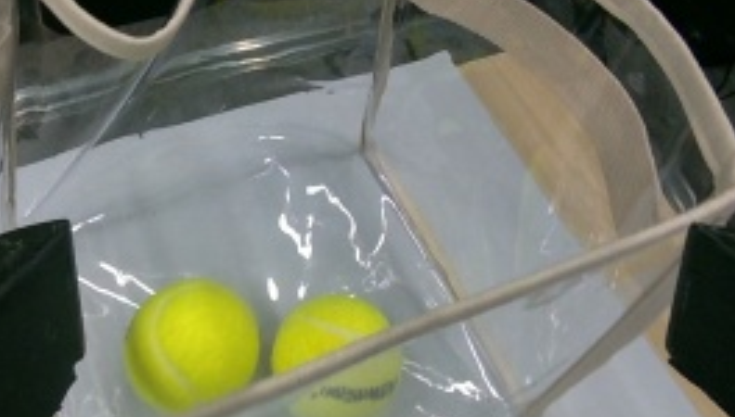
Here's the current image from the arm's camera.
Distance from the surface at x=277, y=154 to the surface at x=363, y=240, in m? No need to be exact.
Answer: Measured point to point, the surface at x=363, y=240 and the surface at x=277, y=154 are 0.09m apart.
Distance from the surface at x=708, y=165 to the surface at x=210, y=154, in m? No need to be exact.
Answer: Measured point to point, the surface at x=210, y=154 and the surface at x=708, y=165 are 0.30m apart.
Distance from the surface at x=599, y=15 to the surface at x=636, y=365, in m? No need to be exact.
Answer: Measured point to point, the surface at x=636, y=365 and the surface at x=599, y=15 are 0.22m apart.
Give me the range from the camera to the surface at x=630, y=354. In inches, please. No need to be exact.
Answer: Along the camera's viewing axis, the surface at x=630, y=354 is 15in out.
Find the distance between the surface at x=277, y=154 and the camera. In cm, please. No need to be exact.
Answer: The depth of the surface at x=277, y=154 is 42cm.
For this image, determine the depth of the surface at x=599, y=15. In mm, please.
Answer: Measured from the camera, the surface at x=599, y=15 is 242mm away.
